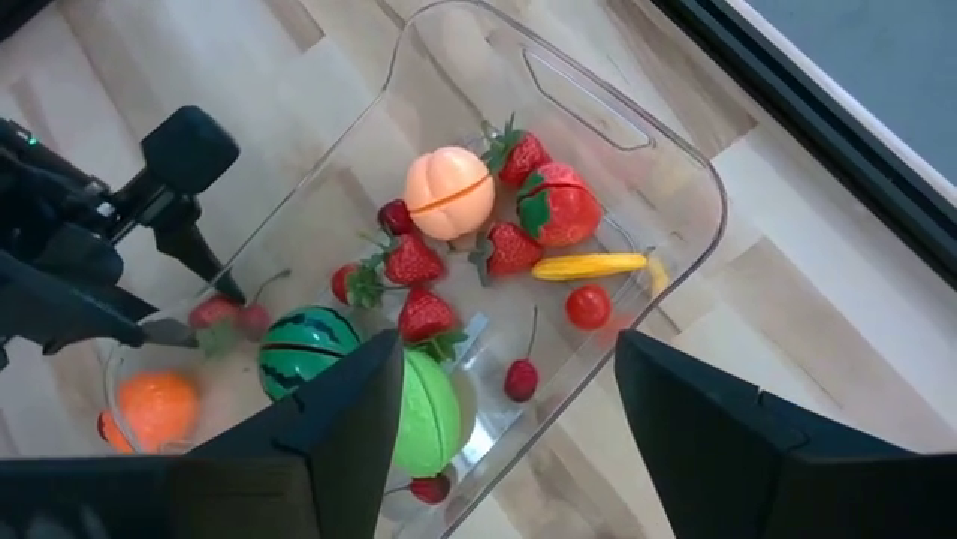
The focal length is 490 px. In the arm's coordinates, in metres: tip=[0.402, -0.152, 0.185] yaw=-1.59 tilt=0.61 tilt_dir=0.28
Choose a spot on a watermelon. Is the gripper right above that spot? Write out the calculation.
Watermelon: pixel (308, 352)
Going straight down, the gripper lands at: (557, 366)
Offset right in the image ≈ -0.125 m
Offset up in the image ≈ 0.006 m
Image right, in the arm's axes = (cos(yaw), sin(yaw)) = (cos(-1.59), sin(-1.59)) = (-0.019, -1.000)
Image up, in the arm's axes = (-sin(yaw), cos(yaw)) = (1.000, -0.019)
Move = offset right × image right + offset up × image up = -0.125 × (-0.019, -1.000) + 0.006 × (1.000, -0.019) = (0.008, 0.125) m
Goal = tip + move = (0.402, -0.152) + (0.008, 0.125) = (0.410, -0.027) m
Distance to move = √(0.008² + 0.125²) = 0.125 m
Lined up (within 0.02 m)? 0.125 ≥ 0.02, so no
